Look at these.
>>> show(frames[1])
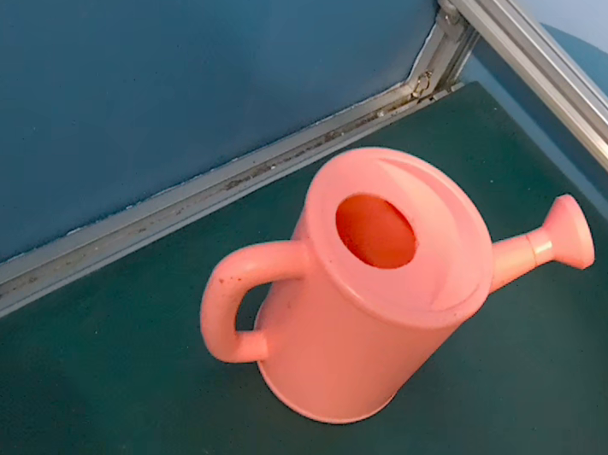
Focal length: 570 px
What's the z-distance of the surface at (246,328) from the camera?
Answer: about 0.348 m
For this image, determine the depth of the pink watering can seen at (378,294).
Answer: about 0.248 m
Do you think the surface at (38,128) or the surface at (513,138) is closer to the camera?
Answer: the surface at (38,128)
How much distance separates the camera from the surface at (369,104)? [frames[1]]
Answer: about 0.531 m
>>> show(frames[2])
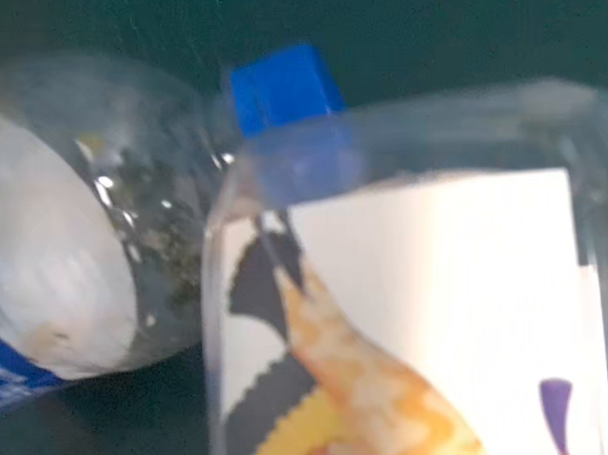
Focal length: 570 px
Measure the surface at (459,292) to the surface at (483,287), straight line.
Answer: about 0.003 m
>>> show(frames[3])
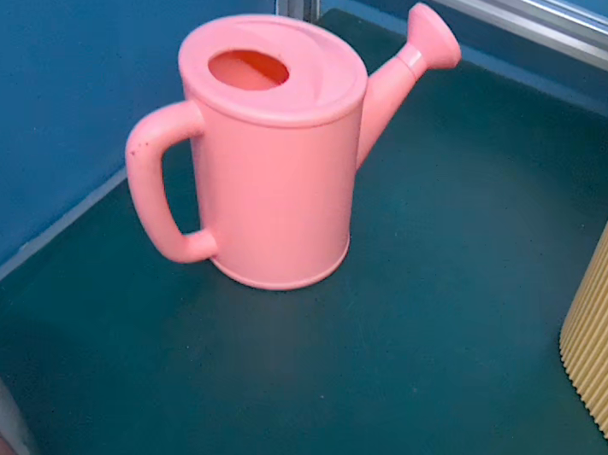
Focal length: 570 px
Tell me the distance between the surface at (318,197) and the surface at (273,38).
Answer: about 0.082 m
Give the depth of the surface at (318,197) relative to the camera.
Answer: about 0.335 m
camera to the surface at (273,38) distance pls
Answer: about 0.335 m
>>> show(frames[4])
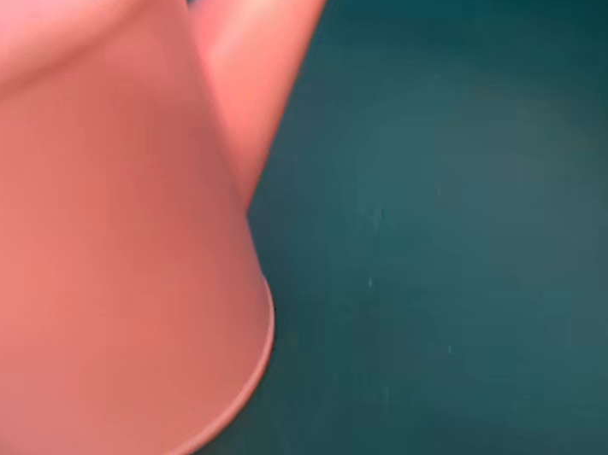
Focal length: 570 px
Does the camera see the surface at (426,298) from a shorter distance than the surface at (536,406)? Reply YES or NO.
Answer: NO
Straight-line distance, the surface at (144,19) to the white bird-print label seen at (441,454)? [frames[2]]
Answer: about 0.156 m
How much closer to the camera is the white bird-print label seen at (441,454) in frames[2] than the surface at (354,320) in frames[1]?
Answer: 0.197 m
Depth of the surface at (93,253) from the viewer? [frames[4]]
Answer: about 0.120 m
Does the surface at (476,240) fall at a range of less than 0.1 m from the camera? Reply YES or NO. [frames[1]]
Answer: NO
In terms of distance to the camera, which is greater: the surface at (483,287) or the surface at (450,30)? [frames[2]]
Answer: the surface at (450,30)
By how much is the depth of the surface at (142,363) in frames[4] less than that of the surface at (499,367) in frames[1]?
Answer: 0.240 m
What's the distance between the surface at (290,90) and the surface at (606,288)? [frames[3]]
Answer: about 0.193 m
